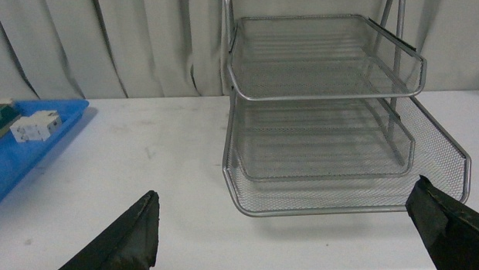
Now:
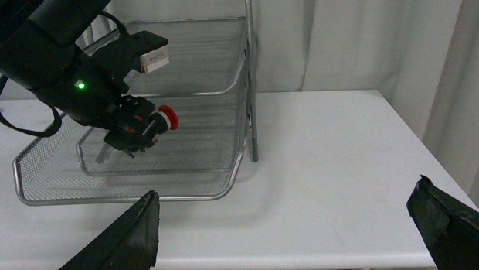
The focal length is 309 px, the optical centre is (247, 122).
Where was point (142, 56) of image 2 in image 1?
moved
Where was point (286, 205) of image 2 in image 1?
hidden
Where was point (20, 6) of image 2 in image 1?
moved
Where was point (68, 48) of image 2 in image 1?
moved
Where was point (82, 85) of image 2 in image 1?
moved
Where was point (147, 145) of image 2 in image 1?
moved
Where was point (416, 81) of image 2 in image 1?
hidden
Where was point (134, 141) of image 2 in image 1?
moved
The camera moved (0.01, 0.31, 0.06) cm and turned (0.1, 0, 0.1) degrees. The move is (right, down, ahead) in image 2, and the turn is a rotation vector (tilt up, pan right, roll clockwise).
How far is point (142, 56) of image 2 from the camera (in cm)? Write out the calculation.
Same point in image 1: it moved, so can't triangulate
Depth ≈ 30.6 cm
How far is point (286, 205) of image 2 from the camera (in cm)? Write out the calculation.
Same point in image 1: hidden, so can't triangulate
Depth ≈ 44.7 cm
